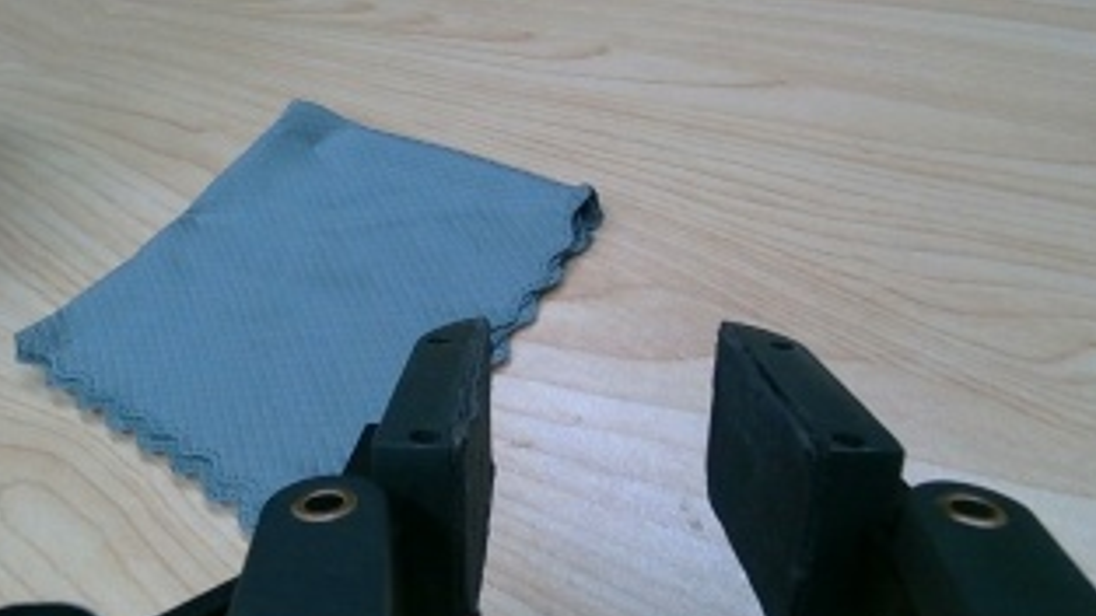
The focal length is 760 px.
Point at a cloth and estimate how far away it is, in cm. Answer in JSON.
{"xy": [306, 292], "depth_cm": 21.3}
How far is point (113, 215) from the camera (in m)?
0.259
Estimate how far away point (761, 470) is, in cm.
8.4
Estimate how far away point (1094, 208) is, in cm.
18.6
